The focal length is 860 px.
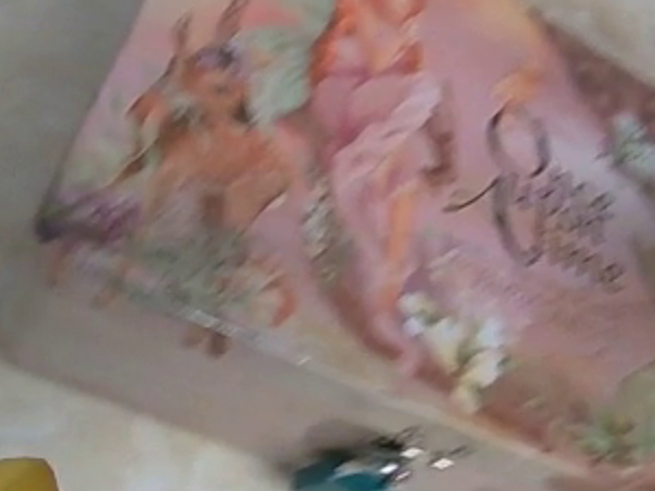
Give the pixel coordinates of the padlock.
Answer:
(348,478)

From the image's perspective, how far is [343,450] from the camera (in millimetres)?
266

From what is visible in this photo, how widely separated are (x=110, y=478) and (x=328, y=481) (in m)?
0.067

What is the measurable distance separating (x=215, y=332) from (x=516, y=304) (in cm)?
10.1

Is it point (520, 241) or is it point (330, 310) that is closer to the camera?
point (330, 310)

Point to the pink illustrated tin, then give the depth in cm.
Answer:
(411, 212), 26.0 cm

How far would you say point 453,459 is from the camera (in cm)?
24.9

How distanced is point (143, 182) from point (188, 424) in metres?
0.096

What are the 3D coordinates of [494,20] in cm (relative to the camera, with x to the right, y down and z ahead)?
(6.3, -8.5, 31.6)

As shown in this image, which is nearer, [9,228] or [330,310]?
[330,310]

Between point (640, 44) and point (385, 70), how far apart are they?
0.309 m

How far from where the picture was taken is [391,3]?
11.49 inches

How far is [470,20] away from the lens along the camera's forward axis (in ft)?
1.016

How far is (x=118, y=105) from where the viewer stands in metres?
0.223

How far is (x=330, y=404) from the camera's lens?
0.779ft

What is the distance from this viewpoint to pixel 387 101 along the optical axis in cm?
27.3

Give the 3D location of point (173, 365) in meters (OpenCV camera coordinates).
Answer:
(-0.041, 0.032, 0.236)

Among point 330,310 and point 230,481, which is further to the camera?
point 230,481

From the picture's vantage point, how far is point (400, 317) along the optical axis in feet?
0.795
